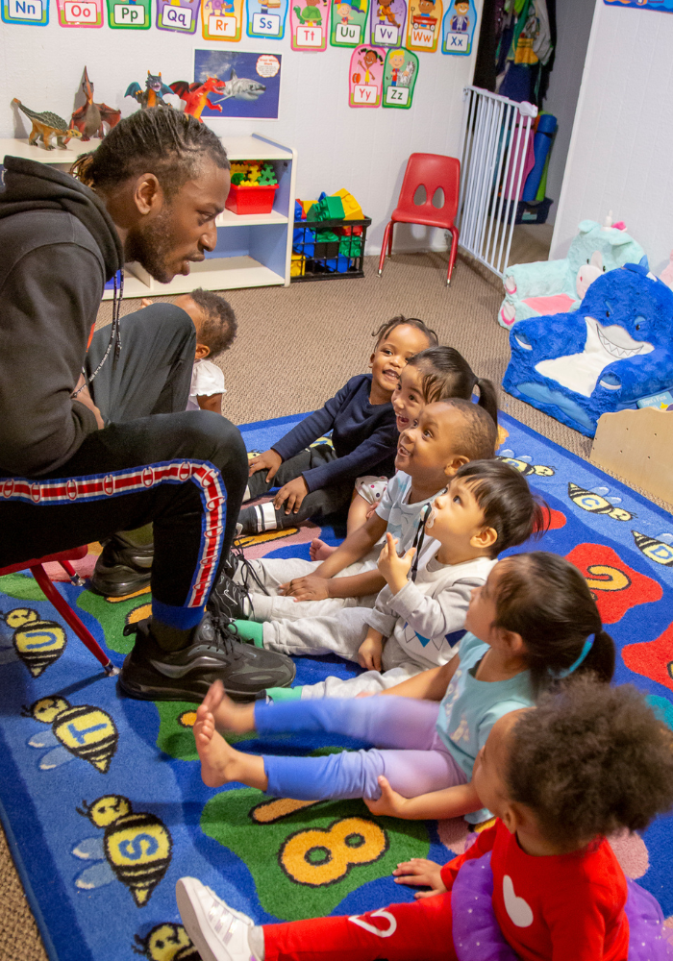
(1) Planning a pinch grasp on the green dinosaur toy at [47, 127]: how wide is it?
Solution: 0.11 m
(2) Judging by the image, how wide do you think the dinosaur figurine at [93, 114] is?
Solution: 0.15 m
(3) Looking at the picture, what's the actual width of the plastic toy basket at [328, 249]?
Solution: 0.27 m
